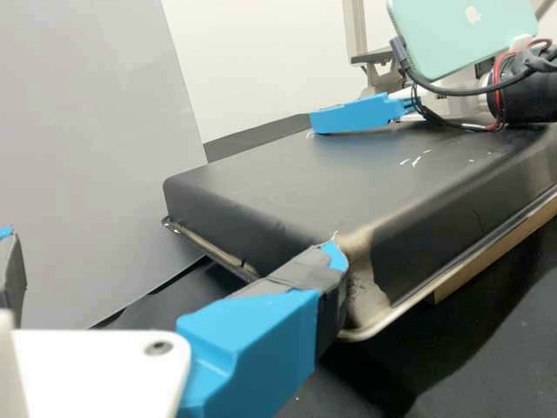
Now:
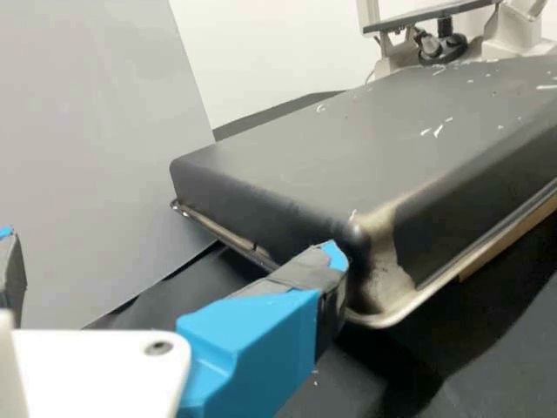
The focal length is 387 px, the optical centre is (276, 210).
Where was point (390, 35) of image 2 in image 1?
[376, 66]
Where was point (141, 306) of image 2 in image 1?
[126, 319]
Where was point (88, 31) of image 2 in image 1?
[89, 52]
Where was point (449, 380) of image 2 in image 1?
[422, 398]
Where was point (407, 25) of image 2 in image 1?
[393, 58]
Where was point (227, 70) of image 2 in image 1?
[218, 88]
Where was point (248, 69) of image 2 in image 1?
[238, 88]
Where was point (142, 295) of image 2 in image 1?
[127, 309]
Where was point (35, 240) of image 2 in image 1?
[25, 252]
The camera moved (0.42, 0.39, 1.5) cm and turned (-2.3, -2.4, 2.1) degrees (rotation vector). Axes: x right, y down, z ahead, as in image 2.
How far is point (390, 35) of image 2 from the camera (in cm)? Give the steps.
In image 1: (376, 66)
Lens distortion: small
Corrected for the turn = (376, 66) rotated by (2.3, 2.4, -2.1) degrees = (389, 42)
Parallax in y = 42 - 35 = 7 px, too small to triangulate
Depth by eye ≈ 63.1 cm
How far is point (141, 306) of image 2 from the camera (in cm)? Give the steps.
In image 1: (126, 319)
Lens distortion: small
Corrected for the turn = (126, 319) rotated by (2.3, 2.4, -2.1) degrees = (150, 306)
Parallax in x = 150 - 141 = 9 px, too small to triangulate
Depth by eye ≈ 36.7 cm
